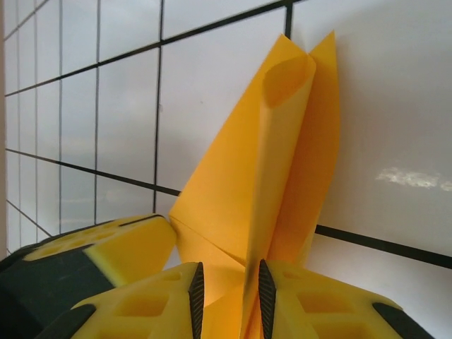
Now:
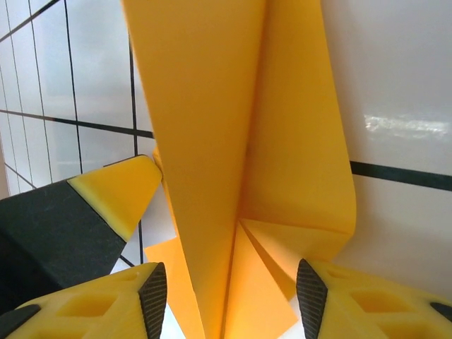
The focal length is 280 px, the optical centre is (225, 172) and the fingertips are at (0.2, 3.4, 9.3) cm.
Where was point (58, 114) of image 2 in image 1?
[77, 160]
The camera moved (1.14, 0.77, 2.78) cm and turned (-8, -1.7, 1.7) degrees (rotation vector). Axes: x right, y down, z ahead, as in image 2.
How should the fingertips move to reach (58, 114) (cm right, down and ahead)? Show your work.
In image 1: (77, 160)
Lens distortion: small
Without the rotation = (77, 160) rotated by (8, 1.7, -1.7) degrees = (85, 125)
Parallax in x = 85 - 58 = 27 px
Pixels from centre = 85 - 225 = -140 px
Depth = (focal length · move right - pixels from centre · move ahead) / parallax = (280 · 1.14 - (-140) · 2.78) / 27 = (319.2 - (-389.2)) / 27 = 708.4 / 27 = 26.2 cm
Right of the camera ≈ -15.8 cm
Down from the camera ≈ -5.5 cm
Offset = (right, down, depth) - fingertips = (-15.8, -5.5, 26.2) - (0.2, 3.4, 9.3) = (-16.0, -8.9, 16.9) cm
Between the fingers? no
